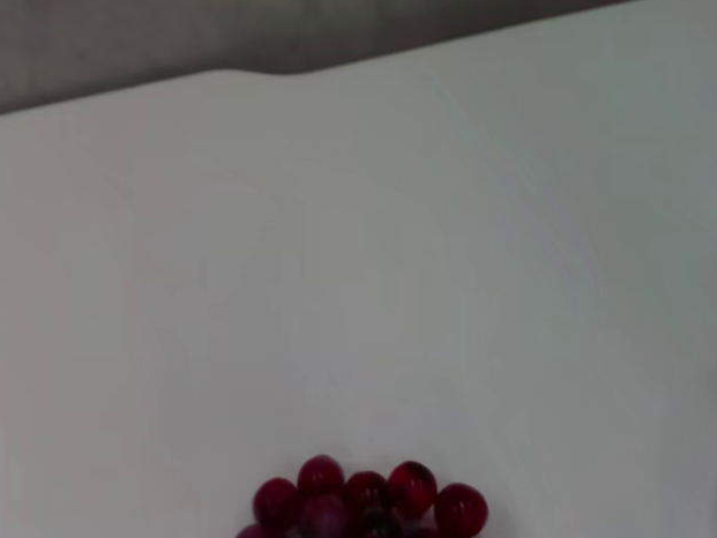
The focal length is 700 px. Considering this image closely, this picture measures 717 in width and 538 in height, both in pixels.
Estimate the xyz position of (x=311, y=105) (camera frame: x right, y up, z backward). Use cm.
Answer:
(-3.0, 10.5, -45.0)

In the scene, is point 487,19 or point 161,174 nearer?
point 161,174

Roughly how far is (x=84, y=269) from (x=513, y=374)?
0.739 feet

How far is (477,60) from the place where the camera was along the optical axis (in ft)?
1.557

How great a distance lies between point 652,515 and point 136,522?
0.677 feet

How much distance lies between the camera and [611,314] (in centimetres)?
34.9

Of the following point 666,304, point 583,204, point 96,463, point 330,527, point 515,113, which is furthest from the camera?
point 515,113

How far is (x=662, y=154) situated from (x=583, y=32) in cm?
12.6

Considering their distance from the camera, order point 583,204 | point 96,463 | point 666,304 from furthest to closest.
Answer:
point 583,204 > point 666,304 > point 96,463

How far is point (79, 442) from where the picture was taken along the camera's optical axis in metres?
0.306

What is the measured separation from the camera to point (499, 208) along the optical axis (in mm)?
396

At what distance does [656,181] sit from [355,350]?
208 millimetres

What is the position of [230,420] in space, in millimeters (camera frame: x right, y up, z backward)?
(-57, -68, -312)

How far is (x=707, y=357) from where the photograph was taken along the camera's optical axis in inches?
13.10

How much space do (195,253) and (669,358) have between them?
0.792ft

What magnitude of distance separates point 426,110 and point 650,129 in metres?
0.138

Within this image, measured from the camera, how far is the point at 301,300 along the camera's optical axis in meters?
0.355

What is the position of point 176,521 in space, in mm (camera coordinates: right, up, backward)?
(-73, -101, -283)

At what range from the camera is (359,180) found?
411mm

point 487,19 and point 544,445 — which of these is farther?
point 487,19

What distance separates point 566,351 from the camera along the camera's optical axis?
0.335m

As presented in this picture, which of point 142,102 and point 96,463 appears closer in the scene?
point 96,463

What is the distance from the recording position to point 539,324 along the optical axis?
34.5 cm
